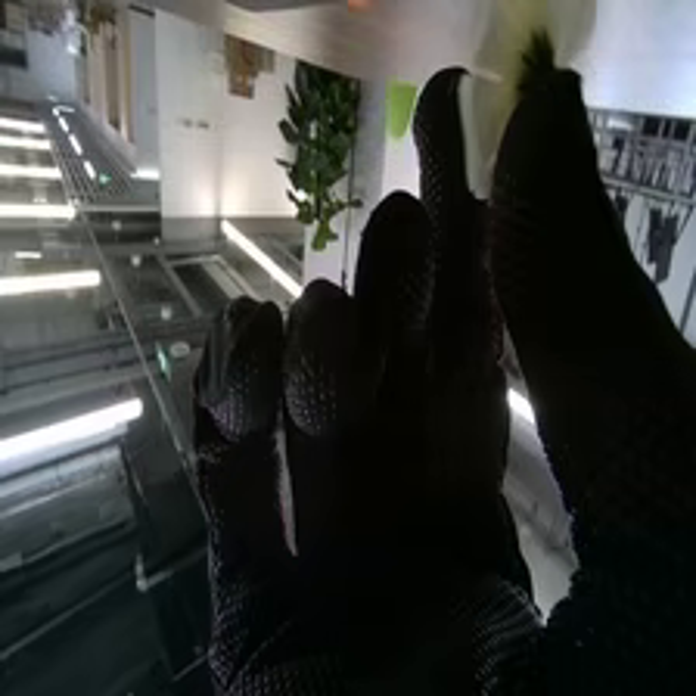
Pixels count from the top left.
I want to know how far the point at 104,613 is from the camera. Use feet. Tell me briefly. Estimated at 8.2 ft.
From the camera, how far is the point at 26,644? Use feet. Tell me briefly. Close to 7.5 ft.
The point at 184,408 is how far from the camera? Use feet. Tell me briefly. Maybe 12.4 ft.
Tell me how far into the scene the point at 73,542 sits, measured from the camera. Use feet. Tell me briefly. It's 8.9 ft away.
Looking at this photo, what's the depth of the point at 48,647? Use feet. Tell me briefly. Depth: 7.6 ft.
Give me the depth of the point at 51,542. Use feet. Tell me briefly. Approximately 8.8 ft.
